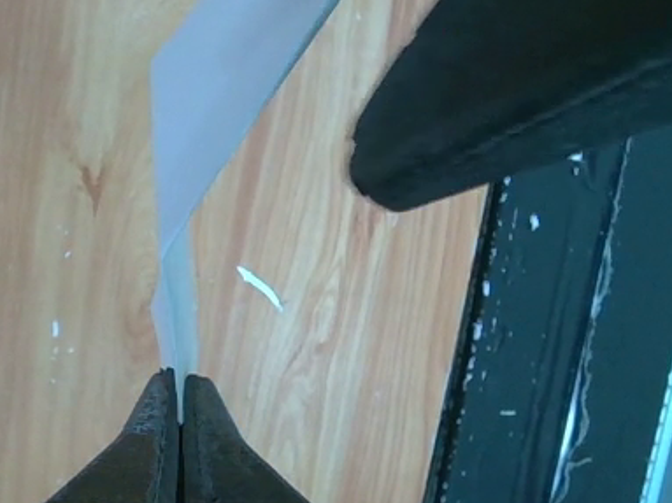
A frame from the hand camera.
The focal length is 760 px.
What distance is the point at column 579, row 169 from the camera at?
Depth: 43.4 cm.
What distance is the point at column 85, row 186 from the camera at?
Depth: 36.0 cm.
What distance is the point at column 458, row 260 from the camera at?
Depth: 42.0 cm.
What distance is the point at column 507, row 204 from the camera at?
Depth: 42.5 cm.
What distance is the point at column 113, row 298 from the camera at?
Depth: 36.9 cm.
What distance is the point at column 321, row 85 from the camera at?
Depth: 39.0 cm.
